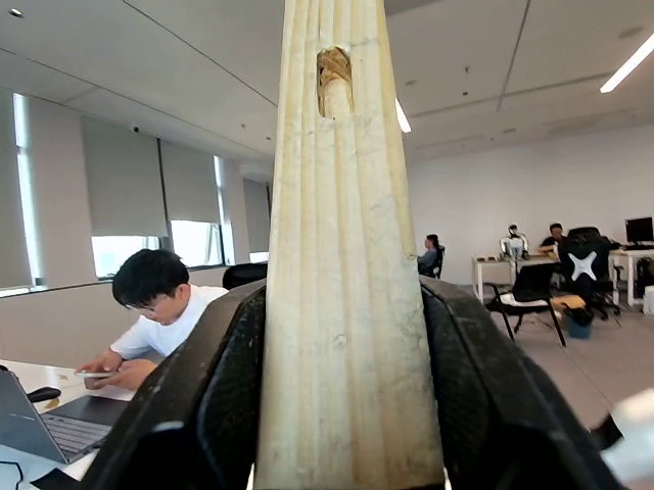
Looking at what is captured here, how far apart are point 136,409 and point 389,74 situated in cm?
10.9

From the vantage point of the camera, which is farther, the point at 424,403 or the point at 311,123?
the point at 311,123

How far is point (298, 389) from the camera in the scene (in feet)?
0.23

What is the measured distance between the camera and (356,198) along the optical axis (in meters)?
0.09

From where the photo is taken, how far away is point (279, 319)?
7.6cm

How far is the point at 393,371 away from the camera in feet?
0.23

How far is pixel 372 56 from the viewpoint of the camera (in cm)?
9.9

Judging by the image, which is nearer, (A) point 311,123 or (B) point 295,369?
(B) point 295,369

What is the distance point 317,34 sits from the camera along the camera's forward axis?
0.10 meters

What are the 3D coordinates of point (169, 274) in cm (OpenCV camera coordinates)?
(-51.4, 2.7, 95.2)

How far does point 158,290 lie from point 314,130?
0.99 meters

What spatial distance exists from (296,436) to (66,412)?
43.19 inches

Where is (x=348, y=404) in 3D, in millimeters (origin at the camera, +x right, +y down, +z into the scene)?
(3, 31, 68)

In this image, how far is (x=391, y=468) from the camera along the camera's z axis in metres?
0.06

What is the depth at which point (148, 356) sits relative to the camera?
1083 millimetres

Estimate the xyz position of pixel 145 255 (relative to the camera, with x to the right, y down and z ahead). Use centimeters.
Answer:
(-57.7, -2.9, 93.8)

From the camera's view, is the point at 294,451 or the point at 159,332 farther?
the point at 159,332

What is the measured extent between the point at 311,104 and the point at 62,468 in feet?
2.90

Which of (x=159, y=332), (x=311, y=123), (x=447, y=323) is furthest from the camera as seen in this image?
(x=159, y=332)

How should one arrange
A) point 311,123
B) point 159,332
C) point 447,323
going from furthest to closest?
point 159,332, point 311,123, point 447,323

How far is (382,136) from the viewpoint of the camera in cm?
9.0
